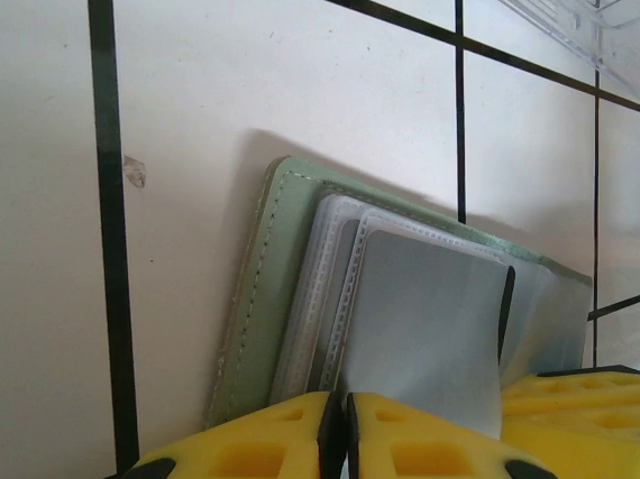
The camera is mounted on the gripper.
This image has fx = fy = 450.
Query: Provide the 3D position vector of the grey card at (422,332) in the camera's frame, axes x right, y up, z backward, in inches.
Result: (0.8, -0.8, -4.1)
